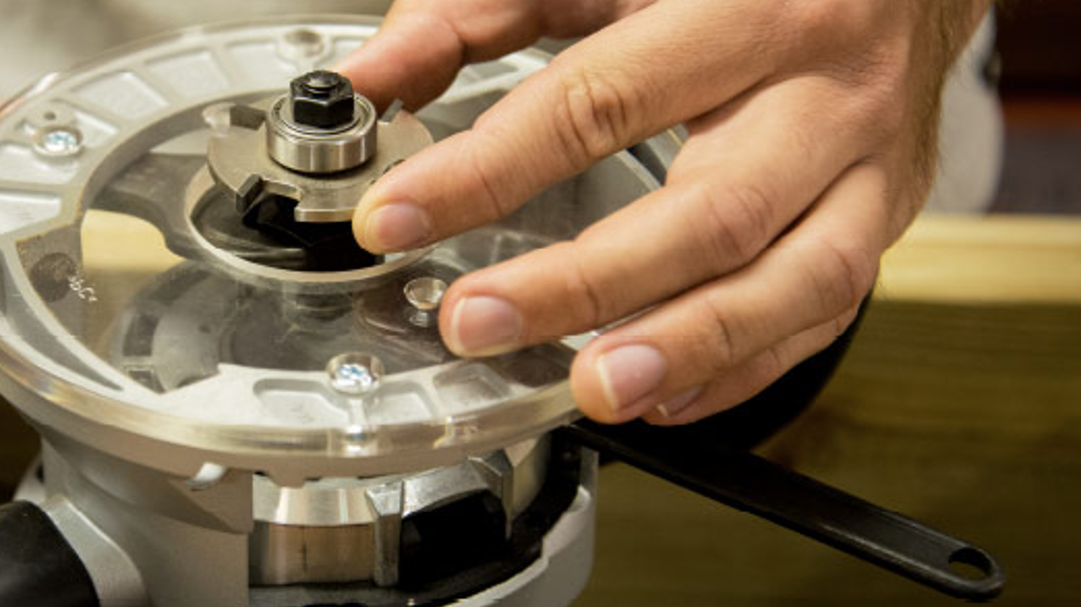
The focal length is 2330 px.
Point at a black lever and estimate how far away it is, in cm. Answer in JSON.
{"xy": [802, 508], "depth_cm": 47.8}
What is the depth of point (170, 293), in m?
0.50
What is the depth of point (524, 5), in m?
0.56
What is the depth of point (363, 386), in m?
0.47
